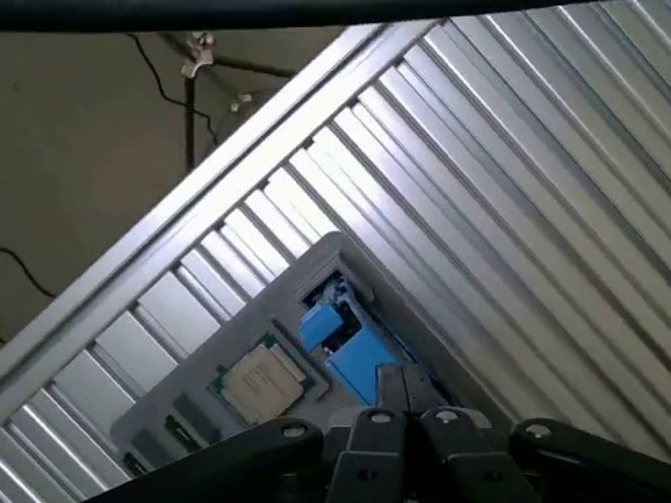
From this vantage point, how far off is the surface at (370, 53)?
34.6 centimeters.
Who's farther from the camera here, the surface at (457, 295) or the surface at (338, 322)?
The surface at (457, 295).
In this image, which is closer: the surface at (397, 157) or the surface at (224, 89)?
The surface at (397, 157).
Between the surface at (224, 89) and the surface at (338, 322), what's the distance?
101.0 centimeters.
